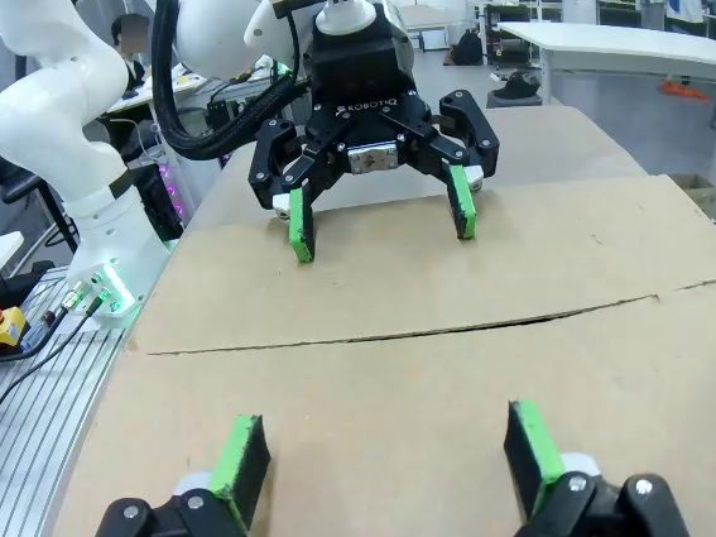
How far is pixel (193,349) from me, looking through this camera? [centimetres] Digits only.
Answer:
19.7
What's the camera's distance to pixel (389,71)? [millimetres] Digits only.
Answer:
268
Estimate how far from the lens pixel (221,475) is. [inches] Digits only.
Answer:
4.2
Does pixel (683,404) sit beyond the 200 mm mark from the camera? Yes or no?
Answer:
no
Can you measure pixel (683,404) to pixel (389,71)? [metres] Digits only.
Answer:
0.241
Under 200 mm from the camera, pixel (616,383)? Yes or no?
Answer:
yes
